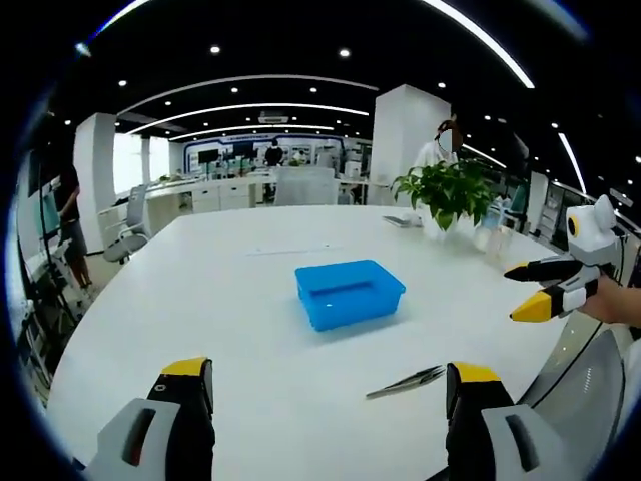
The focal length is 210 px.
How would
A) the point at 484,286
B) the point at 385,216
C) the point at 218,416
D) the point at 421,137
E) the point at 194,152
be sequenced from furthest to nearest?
the point at 194,152
the point at 421,137
the point at 385,216
the point at 484,286
the point at 218,416

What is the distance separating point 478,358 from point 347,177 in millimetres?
3277

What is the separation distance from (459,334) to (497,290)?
267mm

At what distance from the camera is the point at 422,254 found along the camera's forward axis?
62.8cm

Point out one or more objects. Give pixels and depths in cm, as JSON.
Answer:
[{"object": "container", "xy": [350, 293], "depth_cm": 41.9}, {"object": "tweezers", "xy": [406, 382], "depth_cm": 23.7}]

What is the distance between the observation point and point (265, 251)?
57.3 cm

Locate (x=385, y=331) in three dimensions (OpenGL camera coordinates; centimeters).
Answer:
(8.7, -11.5, -32.8)

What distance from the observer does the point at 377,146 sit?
128.80 inches

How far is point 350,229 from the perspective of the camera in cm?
77.7

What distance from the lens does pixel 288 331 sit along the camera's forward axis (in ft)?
1.040

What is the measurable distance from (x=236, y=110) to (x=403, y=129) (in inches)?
153.61

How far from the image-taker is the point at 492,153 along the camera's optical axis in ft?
12.459

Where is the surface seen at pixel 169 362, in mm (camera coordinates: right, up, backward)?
(-241, -149, -217)

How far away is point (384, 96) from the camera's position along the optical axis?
9.279ft

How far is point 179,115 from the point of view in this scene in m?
3.046

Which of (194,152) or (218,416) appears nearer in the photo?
(218,416)

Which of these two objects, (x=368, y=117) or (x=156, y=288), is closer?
(x=156, y=288)

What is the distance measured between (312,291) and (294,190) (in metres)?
1.504
